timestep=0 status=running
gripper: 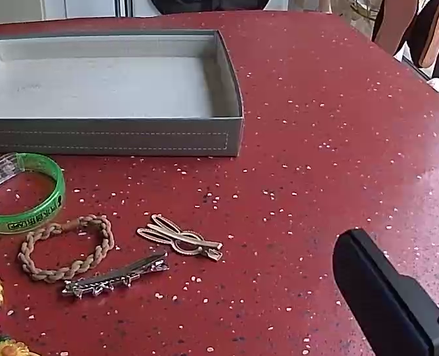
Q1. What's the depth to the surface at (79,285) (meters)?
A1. 0.209

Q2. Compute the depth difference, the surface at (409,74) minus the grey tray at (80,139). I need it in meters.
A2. 0.180

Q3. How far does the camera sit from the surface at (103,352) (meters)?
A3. 0.187

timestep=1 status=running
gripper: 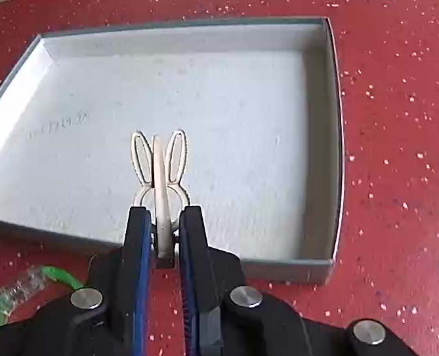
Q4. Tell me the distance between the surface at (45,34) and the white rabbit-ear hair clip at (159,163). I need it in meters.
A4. 0.307

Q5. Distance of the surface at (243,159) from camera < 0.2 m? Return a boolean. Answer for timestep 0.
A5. False

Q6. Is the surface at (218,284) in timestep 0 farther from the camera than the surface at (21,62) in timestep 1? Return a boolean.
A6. False

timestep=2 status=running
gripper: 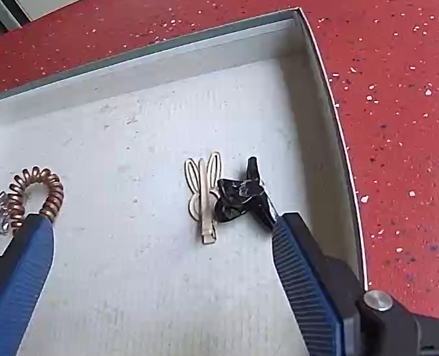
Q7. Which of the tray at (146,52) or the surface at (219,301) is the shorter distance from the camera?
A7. surface at (219,301)

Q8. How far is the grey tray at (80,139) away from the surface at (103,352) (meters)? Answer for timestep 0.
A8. 0.173

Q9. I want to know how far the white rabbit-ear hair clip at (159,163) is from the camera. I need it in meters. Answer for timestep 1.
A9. 0.140

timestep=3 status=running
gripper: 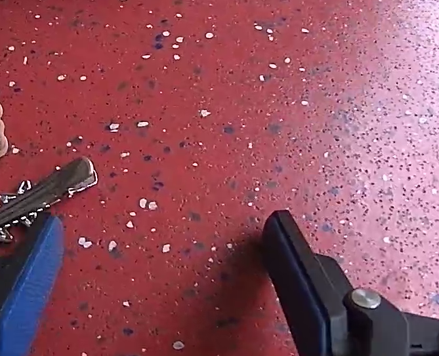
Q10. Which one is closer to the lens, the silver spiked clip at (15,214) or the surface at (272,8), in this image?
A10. silver spiked clip at (15,214)

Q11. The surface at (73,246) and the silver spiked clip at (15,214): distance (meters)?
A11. 0.022

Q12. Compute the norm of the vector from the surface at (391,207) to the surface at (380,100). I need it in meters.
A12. 0.047

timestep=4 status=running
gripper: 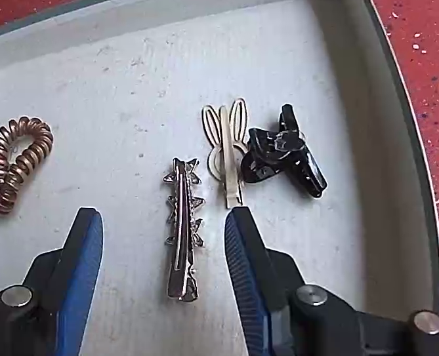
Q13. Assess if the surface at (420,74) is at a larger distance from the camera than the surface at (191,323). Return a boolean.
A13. True

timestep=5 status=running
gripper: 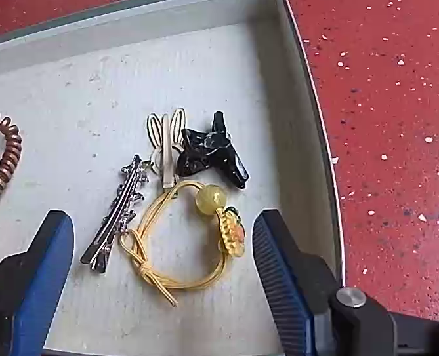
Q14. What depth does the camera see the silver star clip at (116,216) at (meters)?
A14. 0.184

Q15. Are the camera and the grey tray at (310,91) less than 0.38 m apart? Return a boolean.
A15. True

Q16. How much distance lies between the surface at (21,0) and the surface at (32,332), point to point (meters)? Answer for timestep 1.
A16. 0.584

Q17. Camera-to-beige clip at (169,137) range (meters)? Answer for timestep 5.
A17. 0.210

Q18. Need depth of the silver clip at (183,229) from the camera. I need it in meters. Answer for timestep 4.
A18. 0.162

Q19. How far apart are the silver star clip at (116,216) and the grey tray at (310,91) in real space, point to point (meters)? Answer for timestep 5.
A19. 0.104

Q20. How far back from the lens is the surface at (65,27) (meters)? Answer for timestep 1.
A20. 0.431

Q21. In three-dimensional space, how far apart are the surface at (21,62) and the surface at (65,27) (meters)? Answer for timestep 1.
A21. 0.108

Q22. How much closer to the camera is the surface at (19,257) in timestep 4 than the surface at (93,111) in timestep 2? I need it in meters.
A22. 0.104

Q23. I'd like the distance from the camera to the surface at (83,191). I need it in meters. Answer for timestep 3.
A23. 0.130

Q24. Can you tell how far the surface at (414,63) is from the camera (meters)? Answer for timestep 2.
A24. 0.224

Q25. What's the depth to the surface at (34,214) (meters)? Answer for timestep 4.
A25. 0.194

